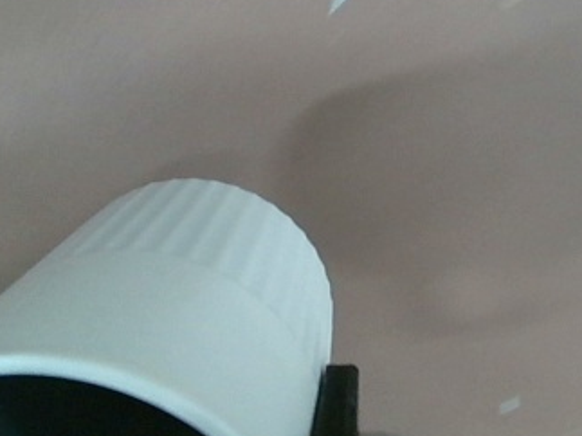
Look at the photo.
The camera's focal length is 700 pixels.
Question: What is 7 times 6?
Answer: 7 times 6 is 42.

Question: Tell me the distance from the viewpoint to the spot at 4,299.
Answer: 136 mm.

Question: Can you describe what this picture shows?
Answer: A white, rounded object with a ribbed end and a dark opening is seen close up over a plain pinkish-brown surface with soft shadows and a few pale flecks.

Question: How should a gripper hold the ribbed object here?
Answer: Grip it gently around its sides, without squeezing hard enough to bend or crush it.

